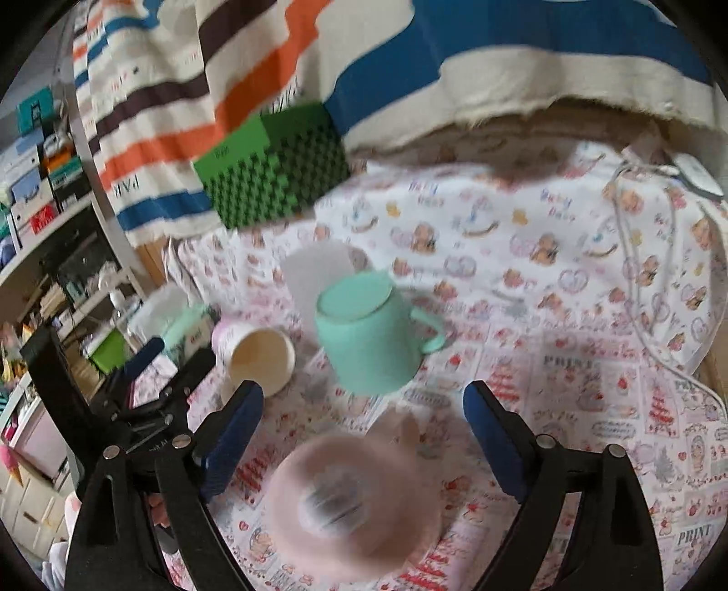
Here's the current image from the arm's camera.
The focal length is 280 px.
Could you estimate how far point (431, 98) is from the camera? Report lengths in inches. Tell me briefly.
Its depth is about 7.9 inches.

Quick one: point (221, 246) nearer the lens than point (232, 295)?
yes

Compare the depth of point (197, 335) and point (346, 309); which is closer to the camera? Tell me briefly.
Point (346, 309), I think.

